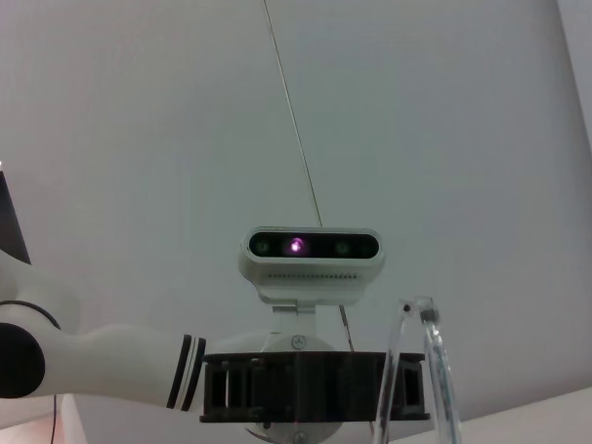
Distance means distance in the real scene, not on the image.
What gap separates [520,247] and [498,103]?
19.3cm

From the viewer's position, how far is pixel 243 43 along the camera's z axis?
0.768 metres

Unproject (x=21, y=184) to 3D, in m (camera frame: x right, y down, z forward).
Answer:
(-0.357, -0.048, 0.784)

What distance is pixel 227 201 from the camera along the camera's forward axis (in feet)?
2.580

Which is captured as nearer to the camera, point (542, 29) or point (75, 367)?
point (75, 367)

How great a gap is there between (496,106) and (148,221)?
48.2 centimetres

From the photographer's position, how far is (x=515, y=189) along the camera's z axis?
0.785 metres

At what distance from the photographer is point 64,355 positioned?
1.386ft

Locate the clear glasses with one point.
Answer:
(435,376)

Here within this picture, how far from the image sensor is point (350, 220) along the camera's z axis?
2.589 ft

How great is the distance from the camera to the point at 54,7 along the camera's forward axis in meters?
0.763

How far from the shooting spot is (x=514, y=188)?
78.5cm

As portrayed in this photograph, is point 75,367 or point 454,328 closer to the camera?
point 75,367

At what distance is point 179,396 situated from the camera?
0.442m

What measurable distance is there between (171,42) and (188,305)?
0.345 metres

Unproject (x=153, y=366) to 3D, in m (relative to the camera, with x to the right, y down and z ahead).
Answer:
(-0.105, 0.107, 0.439)

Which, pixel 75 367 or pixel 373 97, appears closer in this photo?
pixel 75 367

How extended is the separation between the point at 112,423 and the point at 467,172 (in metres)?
0.575
